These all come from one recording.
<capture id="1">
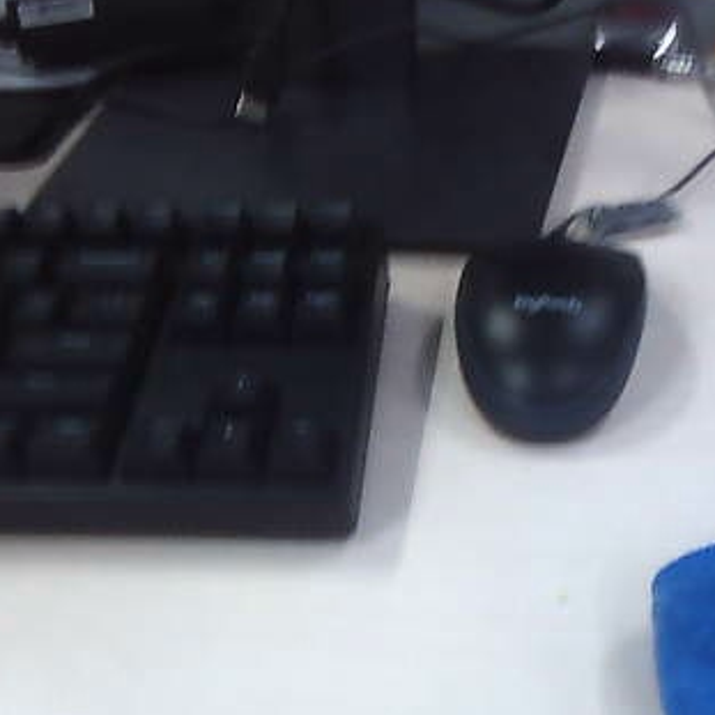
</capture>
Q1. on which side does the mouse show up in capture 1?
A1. right

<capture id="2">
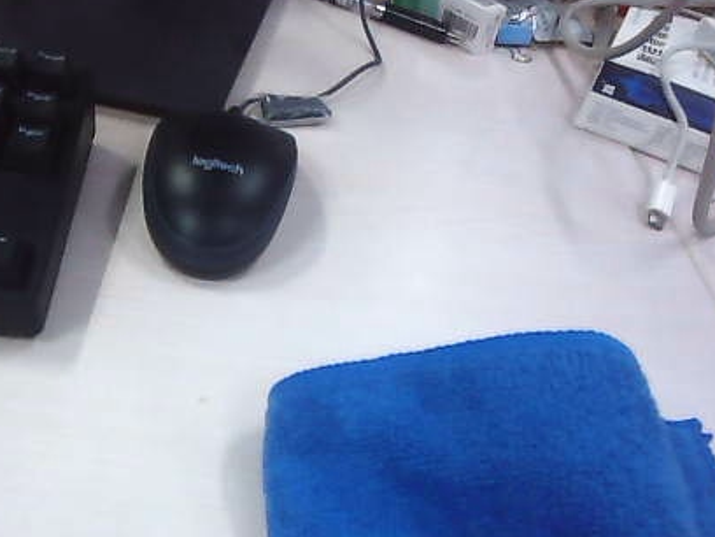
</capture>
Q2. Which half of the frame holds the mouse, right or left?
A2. left

